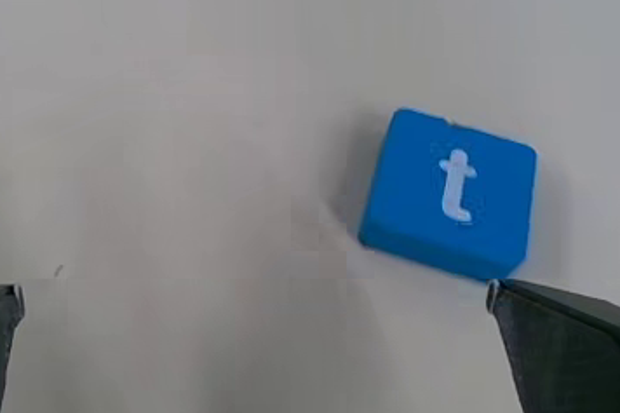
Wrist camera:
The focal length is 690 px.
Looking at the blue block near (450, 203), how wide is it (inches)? 1.2 in, roughly.
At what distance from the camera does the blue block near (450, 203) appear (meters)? 0.135 m from the camera.
